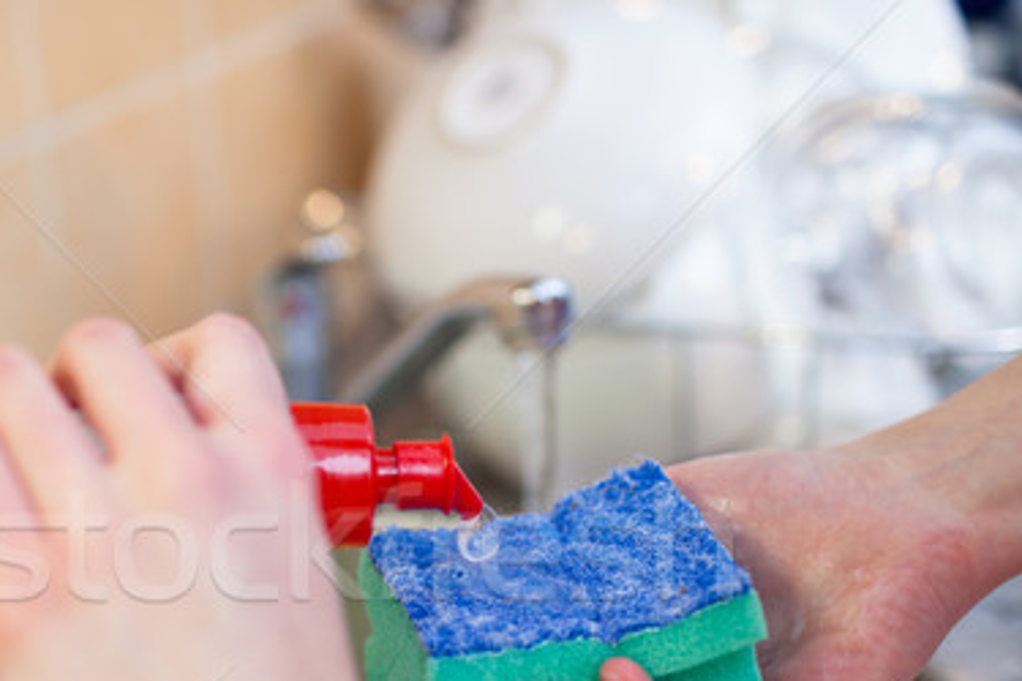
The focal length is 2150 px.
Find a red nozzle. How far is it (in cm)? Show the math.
Pixel: (377, 472)
Endpoints: (298, 429), (483, 508)
Size in pixels = √((483 − 298)² + (508 − 429)²) = 201 px
True size ≈ 4.4 cm
Depth = focal length × true size ÷ size in pixels = 2150 × 4.4 ÷ 201 = 47.1 cm
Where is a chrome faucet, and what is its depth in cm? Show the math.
Pixel: (456, 320)
Endpoints: (339, 393), (568, 290)
Size in pixels = √((568 − 339)² + (393 − 290)²) = 251 px
True size ≈ 7.8 cm
Depth = focal length × true size ÷ size in pixels = 2150 × 7.8 ÷ 251 = 66.8 cm
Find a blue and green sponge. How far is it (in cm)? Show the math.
Pixel: (557, 630)
Endpoints: (366, 663), (753, 592)
Size in pixels = √((753 − 366)² + (663 − 592)²) = 393 px
True size ≈ 9.3 cm
Depth = focal length × true size ÷ size in pixels = 2150 × 9.3 ÷ 393 = 50.9 cm
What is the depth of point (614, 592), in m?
0.506
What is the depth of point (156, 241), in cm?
85.9
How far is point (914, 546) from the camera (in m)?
0.555
